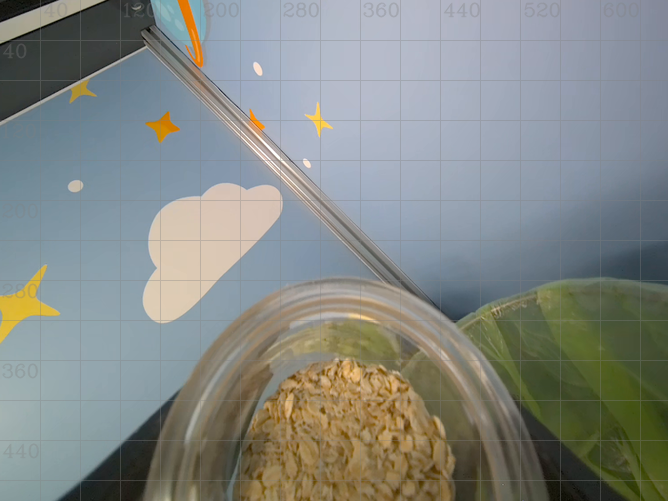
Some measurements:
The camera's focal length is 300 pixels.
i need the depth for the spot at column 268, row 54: approximately 456 millimeters
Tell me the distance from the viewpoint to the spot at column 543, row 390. approximately 252 millimeters
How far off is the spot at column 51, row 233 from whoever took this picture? approximately 473 millimeters
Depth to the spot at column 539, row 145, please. approximately 310 millimeters
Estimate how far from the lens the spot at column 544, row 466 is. approximately 69 millimeters
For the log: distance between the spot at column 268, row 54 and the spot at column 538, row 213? approximately 438 millimeters
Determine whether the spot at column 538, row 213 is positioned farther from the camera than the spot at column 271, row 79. no
